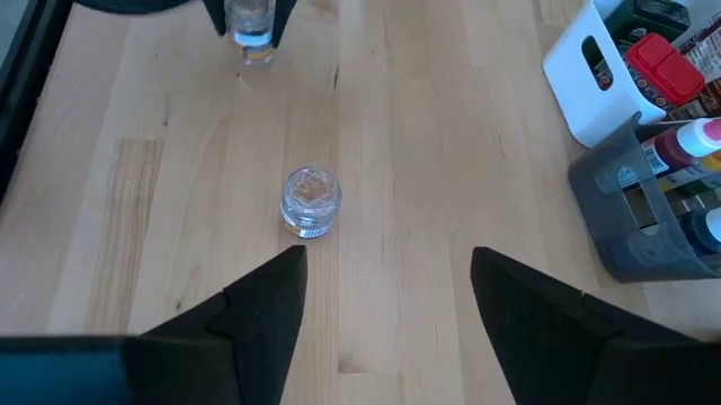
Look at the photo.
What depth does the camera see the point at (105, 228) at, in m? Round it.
I'd estimate 0.26m.

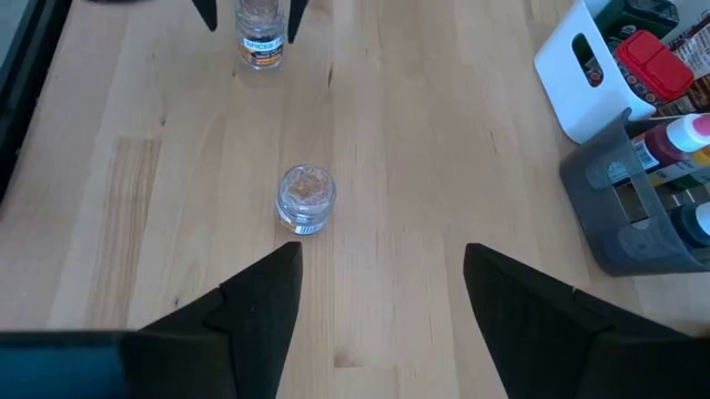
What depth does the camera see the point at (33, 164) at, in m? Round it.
I'd estimate 0.27m.

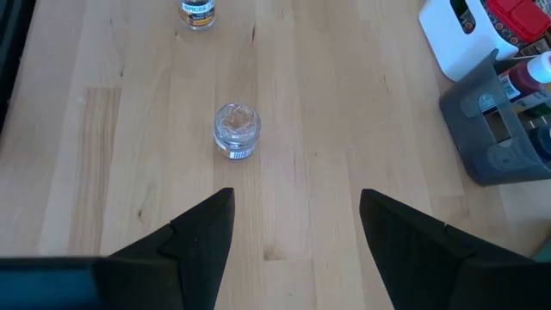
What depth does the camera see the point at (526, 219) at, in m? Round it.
I'd estimate 0.32m.

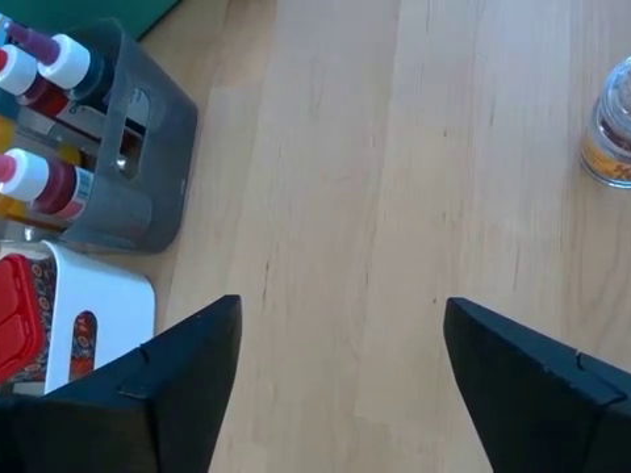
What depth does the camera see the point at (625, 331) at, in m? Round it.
I'd estimate 0.19m.

